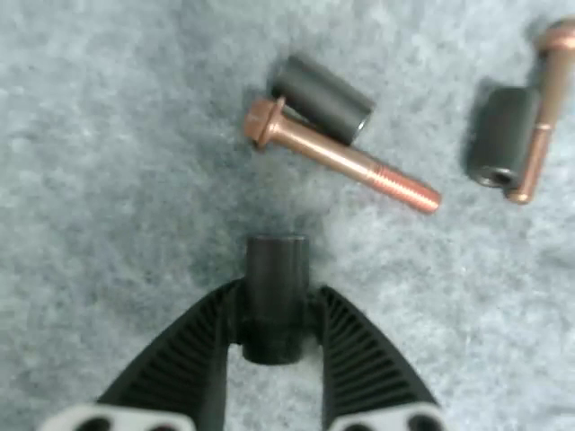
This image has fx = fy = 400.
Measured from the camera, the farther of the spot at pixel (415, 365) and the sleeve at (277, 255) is the spot at pixel (415, 365).
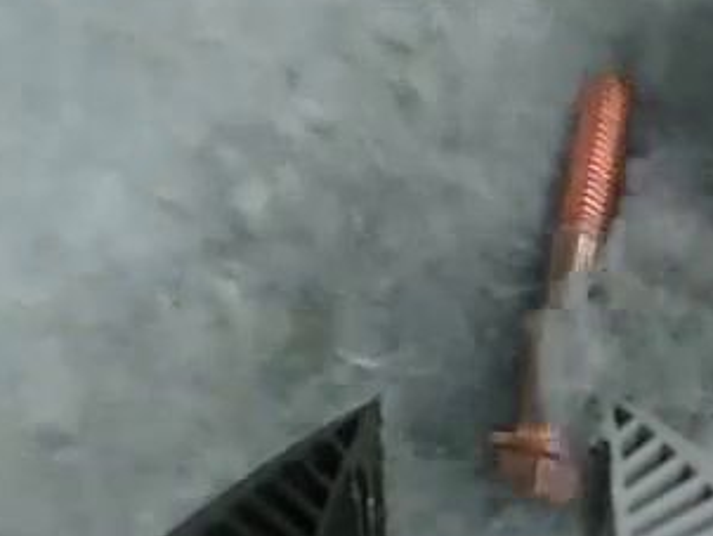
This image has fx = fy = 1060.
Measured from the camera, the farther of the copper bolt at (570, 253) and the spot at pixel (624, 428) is the copper bolt at (570, 253).
